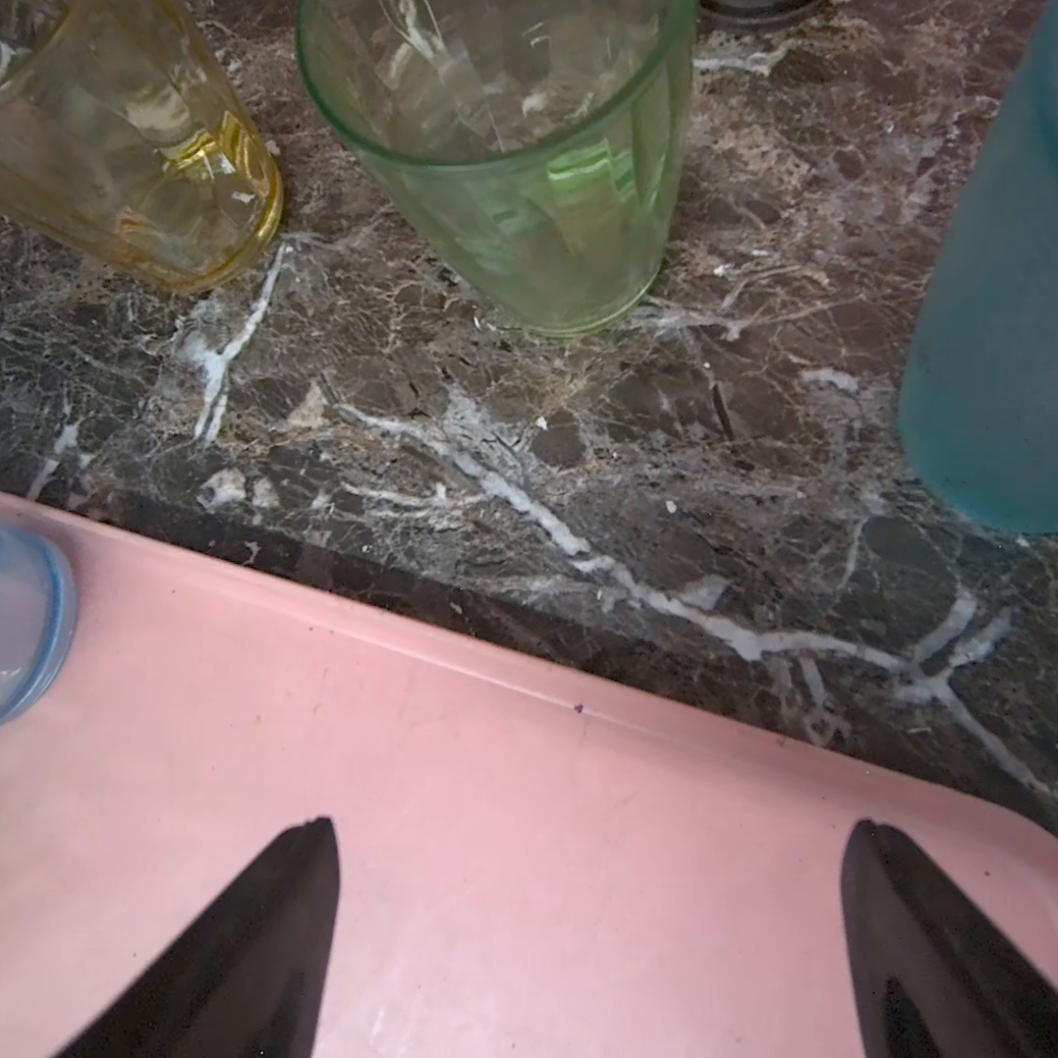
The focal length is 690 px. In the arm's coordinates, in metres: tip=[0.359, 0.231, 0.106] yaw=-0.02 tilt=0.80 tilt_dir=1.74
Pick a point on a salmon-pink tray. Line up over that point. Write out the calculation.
Salmon-pink tray: pixel (596, 843)
Going straight down, the gripper lands at: (642, 794)
Offset right in the image ≈ -0.013 m
Offset up in the image ≈ -0.011 m
Image right, in the arm's axes = (cos(yaw), sin(yaw)) = (cos(-0.02), sin(-0.02)) = (1.000, -0.020)
Image up, in the arm's axes = (-sin(yaw), cos(yaw)) = (0.020, 1.000)
Move = offset right × image right + offset up × image up = -0.013 × (1.000, -0.020) + (-0.011) × (0.020, 1.000) = (-0.013, -0.011) m
New position = tip + move = (0.359, 0.231) + (-0.013, -0.011) = (0.346, 0.220) m
Distance to move = √((-0.013)² + (-0.011)²) = 0.017 m
Lined up already (within 0.02 m)? 0.017 < 0.02, so yes
